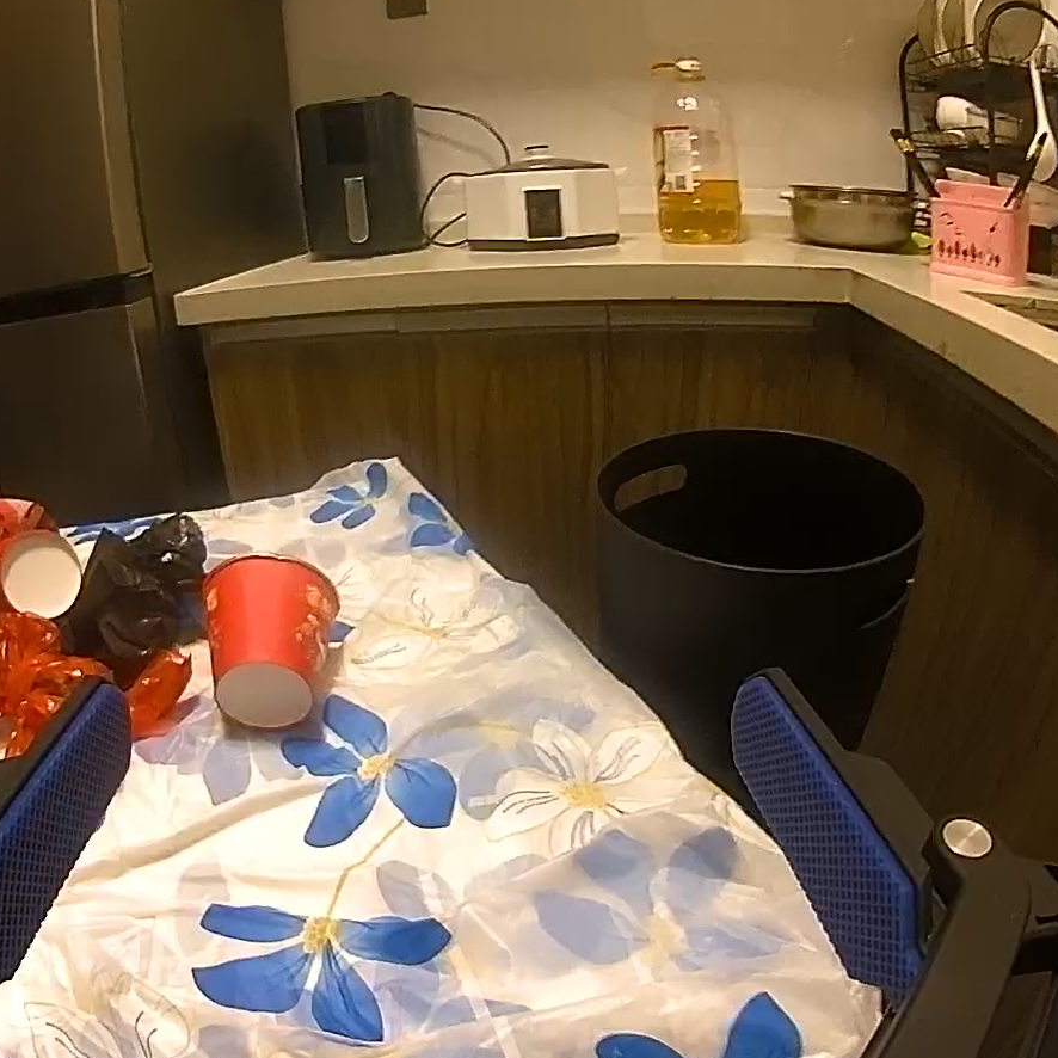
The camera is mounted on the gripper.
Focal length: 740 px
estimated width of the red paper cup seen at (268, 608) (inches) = 2.4
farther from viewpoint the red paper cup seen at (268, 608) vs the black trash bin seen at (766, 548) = black trash bin
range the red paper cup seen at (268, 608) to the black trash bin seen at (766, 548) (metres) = 0.391
